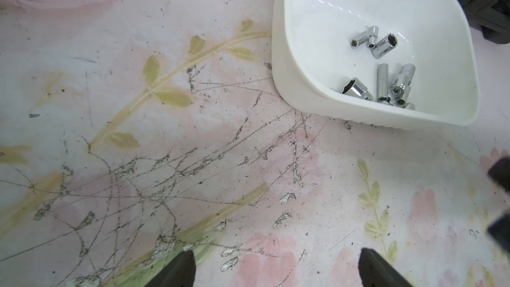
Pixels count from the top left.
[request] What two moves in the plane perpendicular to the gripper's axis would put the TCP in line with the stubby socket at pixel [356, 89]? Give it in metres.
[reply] 0.089 metres right / 0.044 metres up
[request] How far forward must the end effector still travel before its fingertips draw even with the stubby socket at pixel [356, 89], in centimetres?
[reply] 16.6 centimetres
